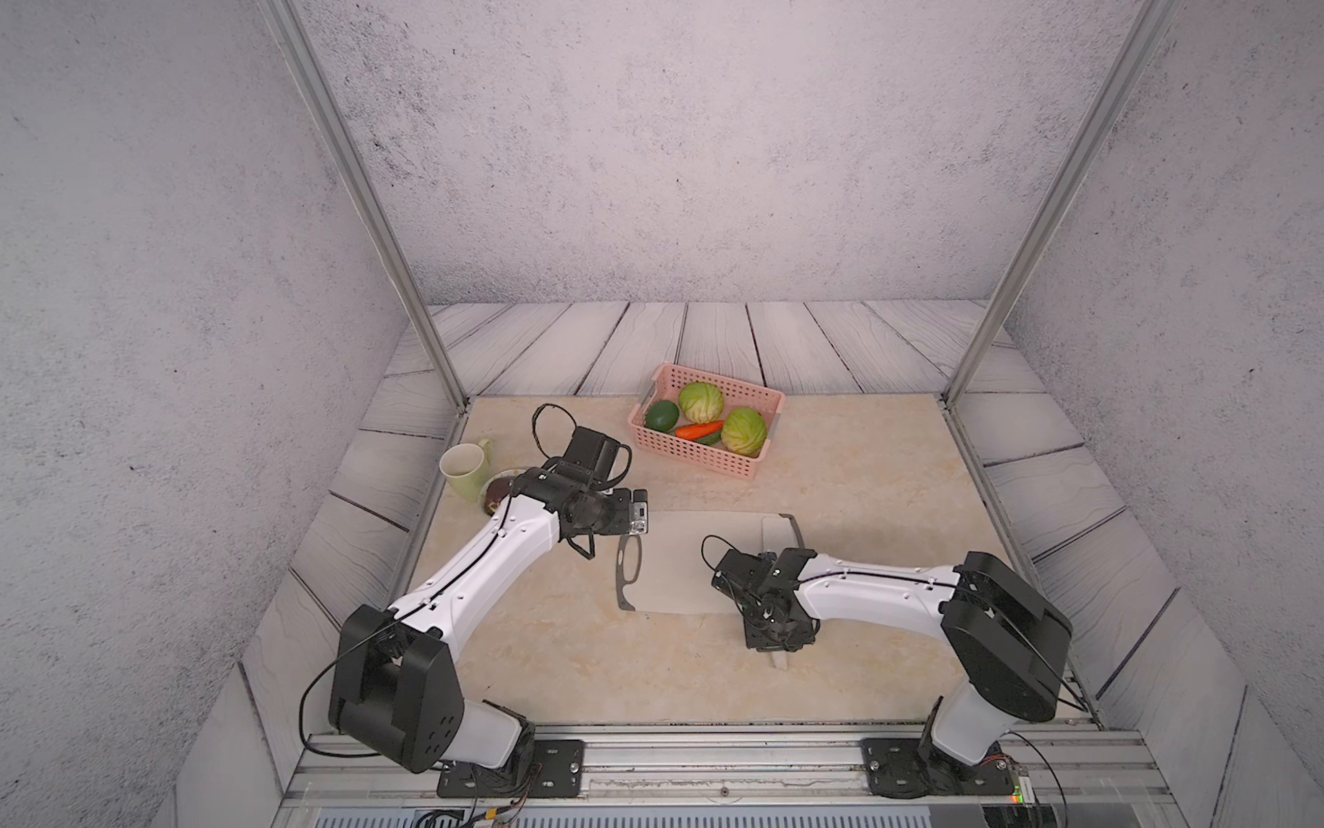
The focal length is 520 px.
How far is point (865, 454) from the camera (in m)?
1.128
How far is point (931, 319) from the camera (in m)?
1.114
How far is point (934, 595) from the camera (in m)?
0.493
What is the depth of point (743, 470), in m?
1.052
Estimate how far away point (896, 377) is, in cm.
124.0
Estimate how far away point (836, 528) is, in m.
1.013
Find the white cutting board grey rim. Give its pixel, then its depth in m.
(689, 546), 0.750 m
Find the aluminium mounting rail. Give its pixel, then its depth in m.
(687, 776), 0.742 m
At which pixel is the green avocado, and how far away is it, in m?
(661, 415), 1.144 m
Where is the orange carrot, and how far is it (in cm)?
(690, 433), 112.9 cm
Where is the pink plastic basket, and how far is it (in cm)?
(669, 380), 122.1 cm
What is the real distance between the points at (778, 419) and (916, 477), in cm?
31.0
